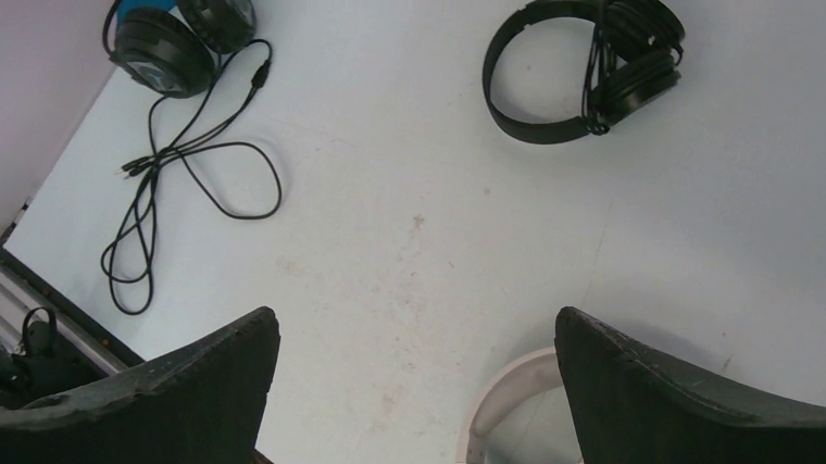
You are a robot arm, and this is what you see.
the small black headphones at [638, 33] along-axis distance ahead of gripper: 31cm
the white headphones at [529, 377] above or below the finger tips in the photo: below
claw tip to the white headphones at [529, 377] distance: 25cm
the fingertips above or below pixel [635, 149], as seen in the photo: below
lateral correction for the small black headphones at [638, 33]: right
